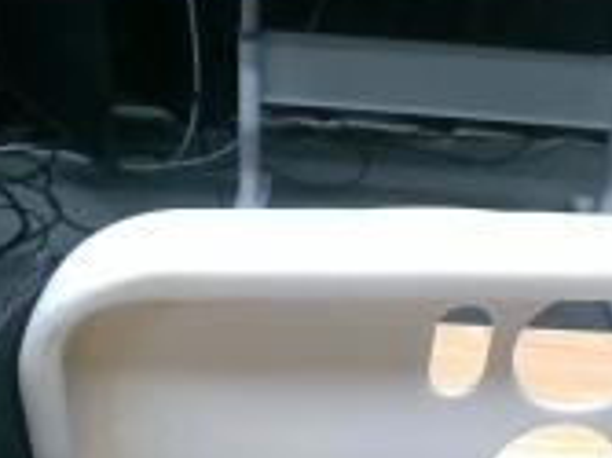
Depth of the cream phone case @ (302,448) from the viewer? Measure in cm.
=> 8.8 centimetres
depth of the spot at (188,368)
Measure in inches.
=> 3.2 inches
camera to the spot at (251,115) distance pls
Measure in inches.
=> 62.3 inches
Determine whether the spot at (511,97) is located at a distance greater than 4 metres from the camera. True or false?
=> false
